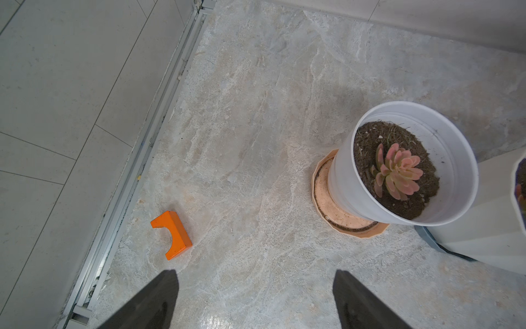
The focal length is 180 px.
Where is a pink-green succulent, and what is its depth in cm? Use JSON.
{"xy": [399, 173], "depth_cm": 21.1}
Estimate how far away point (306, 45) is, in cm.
38.3
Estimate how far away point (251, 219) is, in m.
0.30
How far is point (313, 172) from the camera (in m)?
0.31
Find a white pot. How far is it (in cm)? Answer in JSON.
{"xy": [452, 156], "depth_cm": 20.9}
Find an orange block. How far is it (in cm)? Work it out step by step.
Position in the image: (168, 221)
Opposite edges: (161, 215), (180, 253)
Size in pixels = sqrt((180 - 161)^2 + (253 - 215)^2) = 42 px
True size: about 5.9 cm
Depth = focal length * true size / size in pixels = 180 * 5.9 / 42 = 25.3 cm
